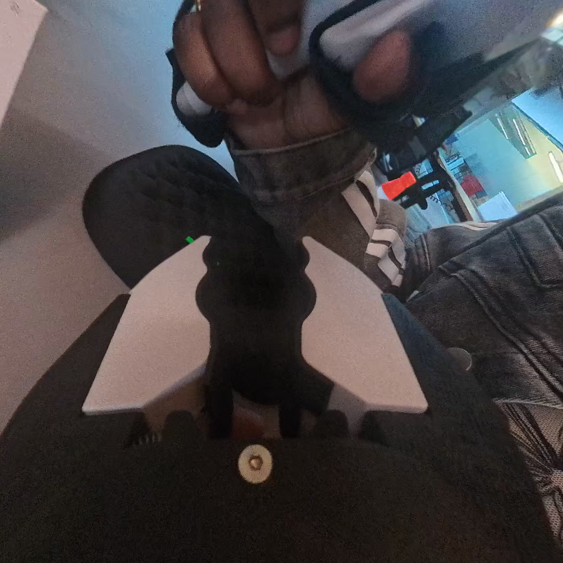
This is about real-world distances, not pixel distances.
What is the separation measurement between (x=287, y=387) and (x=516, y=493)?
13.9 cm

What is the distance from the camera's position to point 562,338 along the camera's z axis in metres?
0.162

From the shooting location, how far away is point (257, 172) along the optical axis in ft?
0.526

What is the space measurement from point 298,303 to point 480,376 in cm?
11.2

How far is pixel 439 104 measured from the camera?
0.337ft

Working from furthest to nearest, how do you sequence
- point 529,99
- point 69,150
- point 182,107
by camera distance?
point 529,99 > point 69,150 > point 182,107

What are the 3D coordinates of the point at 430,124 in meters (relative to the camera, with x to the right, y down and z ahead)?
(1.140, -1.231, 2.309)

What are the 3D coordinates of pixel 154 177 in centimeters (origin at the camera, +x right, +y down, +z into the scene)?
(-7.6, -6.2, 16.4)

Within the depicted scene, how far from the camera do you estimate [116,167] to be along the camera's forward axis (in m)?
0.151

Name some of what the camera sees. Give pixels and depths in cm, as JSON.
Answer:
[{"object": "grey table", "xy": [67, 71], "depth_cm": 16.8}]

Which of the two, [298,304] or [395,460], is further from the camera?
[298,304]

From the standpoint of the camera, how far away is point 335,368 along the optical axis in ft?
0.237

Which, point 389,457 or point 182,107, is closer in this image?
point 389,457

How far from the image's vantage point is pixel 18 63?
90 millimetres

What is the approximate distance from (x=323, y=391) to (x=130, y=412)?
42 millimetres

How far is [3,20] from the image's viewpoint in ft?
0.279

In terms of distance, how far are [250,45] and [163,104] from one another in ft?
0.546

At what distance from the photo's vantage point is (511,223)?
22.6cm
